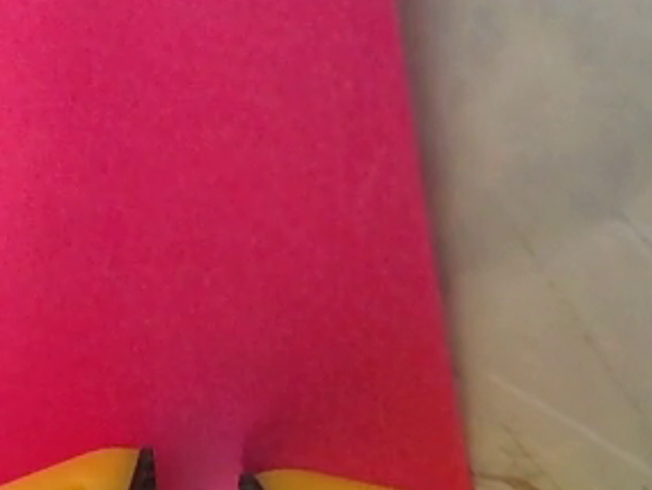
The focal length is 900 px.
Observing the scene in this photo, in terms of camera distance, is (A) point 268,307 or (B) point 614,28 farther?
(A) point 268,307

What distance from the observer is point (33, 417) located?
0.089 m

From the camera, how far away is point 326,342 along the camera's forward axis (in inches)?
2.92

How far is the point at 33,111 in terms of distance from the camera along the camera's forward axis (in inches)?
2.85

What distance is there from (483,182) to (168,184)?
0.025m

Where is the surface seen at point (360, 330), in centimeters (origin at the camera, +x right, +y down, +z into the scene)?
(0.2, 0.7, 7.3)

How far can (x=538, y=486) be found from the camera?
76mm

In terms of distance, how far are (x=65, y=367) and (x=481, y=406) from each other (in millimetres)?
38

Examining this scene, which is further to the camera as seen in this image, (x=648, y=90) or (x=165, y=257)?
(x=165, y=257)

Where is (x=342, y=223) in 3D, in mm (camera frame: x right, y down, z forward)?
(1, -2, 68)

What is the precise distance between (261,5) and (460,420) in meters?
0.037

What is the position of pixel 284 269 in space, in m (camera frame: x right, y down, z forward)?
(-0.003, 0.002, 0.072)

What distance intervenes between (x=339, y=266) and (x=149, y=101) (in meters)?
0.019

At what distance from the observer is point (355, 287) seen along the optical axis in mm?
70

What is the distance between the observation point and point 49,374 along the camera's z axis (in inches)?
3.37

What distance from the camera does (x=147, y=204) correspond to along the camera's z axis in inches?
2.87

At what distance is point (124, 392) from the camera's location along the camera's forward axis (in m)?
0.084

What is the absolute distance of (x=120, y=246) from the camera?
76mm
